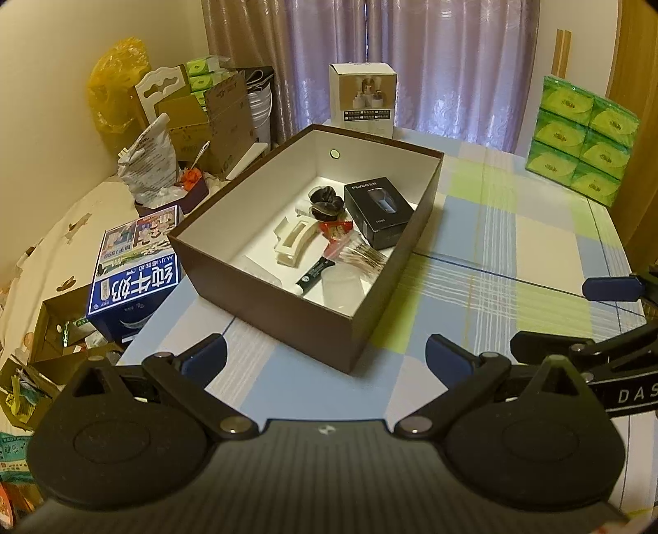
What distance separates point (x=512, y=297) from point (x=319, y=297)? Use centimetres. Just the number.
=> 26.6
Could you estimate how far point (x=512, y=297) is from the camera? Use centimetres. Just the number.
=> 37.1
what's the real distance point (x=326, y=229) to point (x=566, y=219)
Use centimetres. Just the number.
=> 48.0
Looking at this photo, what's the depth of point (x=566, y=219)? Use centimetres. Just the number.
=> 47.4
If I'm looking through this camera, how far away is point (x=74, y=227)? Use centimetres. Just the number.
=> 95.9
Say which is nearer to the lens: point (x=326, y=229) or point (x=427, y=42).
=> point (x=326, y=229)
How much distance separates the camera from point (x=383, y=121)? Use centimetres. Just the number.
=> 61.1
